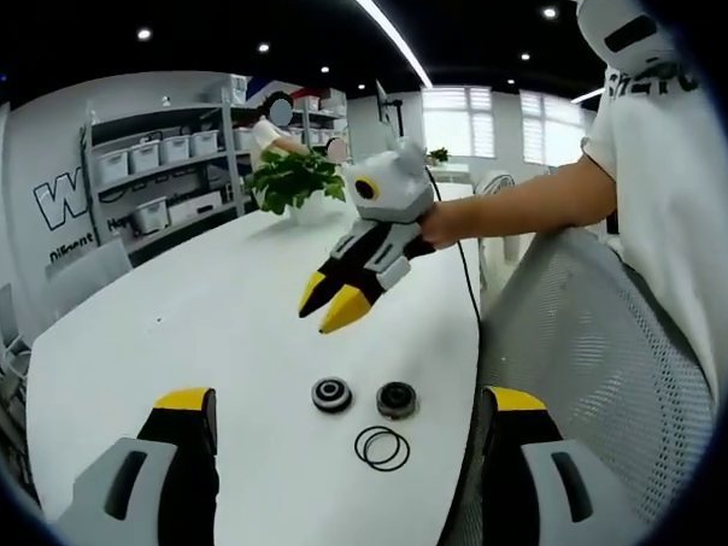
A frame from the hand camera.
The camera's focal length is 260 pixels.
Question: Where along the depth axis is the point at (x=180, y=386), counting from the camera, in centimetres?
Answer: I'd estimate 26.8 centimetres.

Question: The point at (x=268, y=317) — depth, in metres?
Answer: Close to 0.416 metres.

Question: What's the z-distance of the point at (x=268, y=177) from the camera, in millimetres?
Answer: 797 millimetres.

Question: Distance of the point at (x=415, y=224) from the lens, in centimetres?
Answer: About 24.5 centimetres.

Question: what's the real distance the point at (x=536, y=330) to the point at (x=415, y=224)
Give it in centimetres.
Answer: Roughly 18.6 centimetres in a straight line.

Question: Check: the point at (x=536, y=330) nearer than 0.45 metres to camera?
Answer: yes

